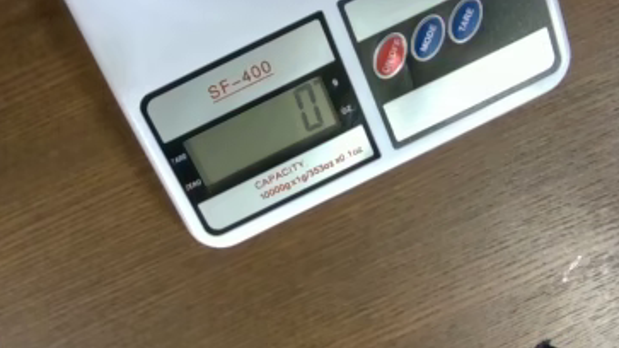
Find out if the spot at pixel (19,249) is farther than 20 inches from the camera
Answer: no
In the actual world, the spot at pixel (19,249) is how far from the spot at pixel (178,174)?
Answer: approx. 3 inches
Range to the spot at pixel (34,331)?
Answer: approx. 8 inches
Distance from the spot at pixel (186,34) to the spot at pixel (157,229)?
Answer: approx. 3 inches
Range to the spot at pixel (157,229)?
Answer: approx. 8 inches
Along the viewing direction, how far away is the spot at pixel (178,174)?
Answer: approx. 7 inches
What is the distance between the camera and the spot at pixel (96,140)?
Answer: approx. 8 inches
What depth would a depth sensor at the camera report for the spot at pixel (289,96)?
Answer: approx. 7 inches
